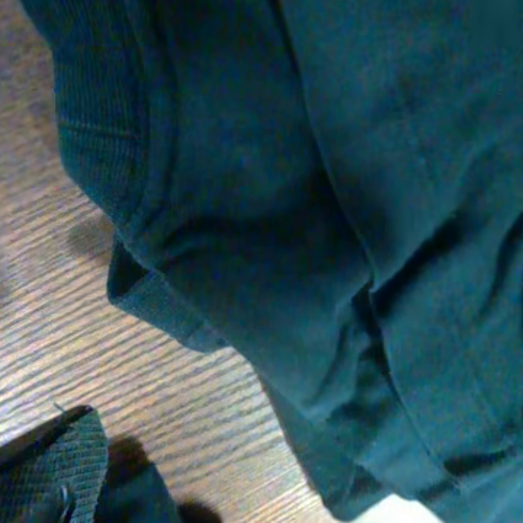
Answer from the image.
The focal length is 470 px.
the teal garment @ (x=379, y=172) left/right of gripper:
right
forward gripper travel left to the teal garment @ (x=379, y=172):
42 millimetres
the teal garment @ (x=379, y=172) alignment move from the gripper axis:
right: 12 millimetres and up: 43 millimetres
